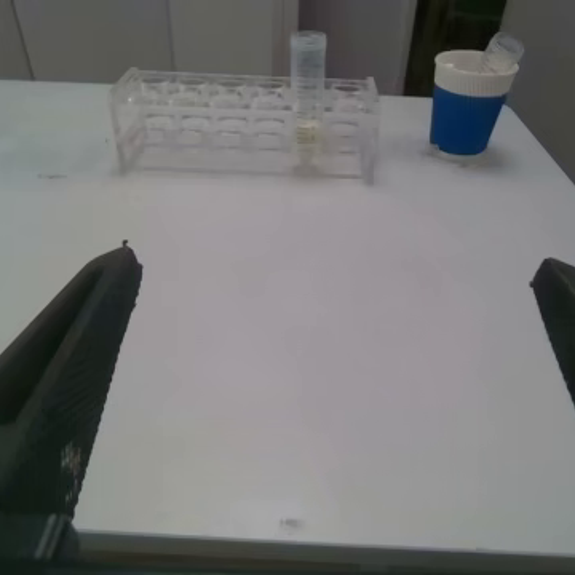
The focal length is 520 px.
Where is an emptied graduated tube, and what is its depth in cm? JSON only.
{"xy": [305, 40], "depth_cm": 42.8}
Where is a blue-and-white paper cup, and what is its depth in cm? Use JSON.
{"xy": [468, 93], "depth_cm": 47.9}
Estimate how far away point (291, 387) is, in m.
0.29
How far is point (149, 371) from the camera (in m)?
0.30
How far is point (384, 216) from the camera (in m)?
0.44
